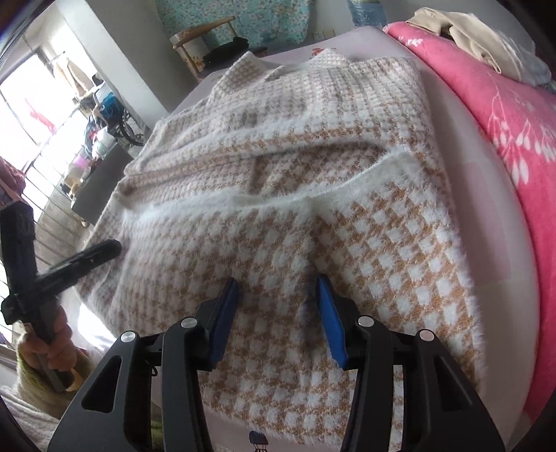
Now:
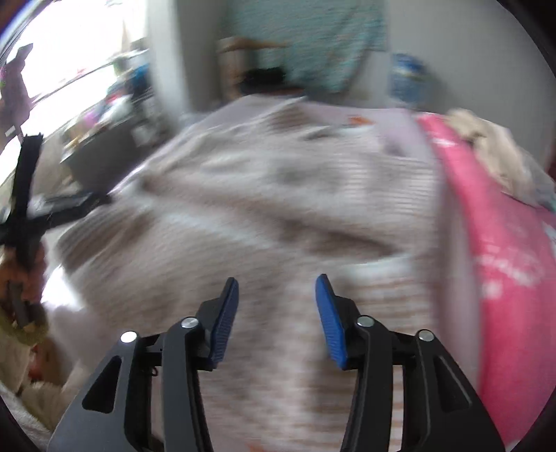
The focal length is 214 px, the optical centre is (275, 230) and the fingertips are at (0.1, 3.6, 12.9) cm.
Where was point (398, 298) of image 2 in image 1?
[404, 214]
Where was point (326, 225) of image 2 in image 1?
[293, 145]
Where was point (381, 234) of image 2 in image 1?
[356, 133]
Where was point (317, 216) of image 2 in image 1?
[285, 139]
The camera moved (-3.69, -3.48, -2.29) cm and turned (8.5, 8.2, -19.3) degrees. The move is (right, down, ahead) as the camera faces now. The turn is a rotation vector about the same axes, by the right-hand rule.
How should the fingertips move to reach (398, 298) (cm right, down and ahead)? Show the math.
Same point in image 1: (404, 214)
Lens distortion: too large to triangulate
Estimated depth ≈ 14.3 cm
Right of the camera ≈ 9.7 cm
Down from the camera ≈ 5.4 cm
From the fingertips = (right, down, depth) - fingertips = (9.7, 5.4, 14.3) - (0.1, 3.6, 12.9) = (9.6, 1.8, 1.4) cm
If I closed now, would that point be between the fingertips? no
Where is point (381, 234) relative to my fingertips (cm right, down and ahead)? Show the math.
Same point in image 1: (356, 133)
Lens distortion: too large to triangulate
Estimated depth ≈ 17.8 cm
Right of the camera ≈ 9.6 cm
Down from the camera ≈ 0.4 cm
From the fingertips = (right, down, depth) - fingertips = (9.6, 0.4, 17.8) - (0.1, 3.6, 12.9) = (9.5, -3.2, 4.9) cm
If I closed now, would that point be between the fingertips? no
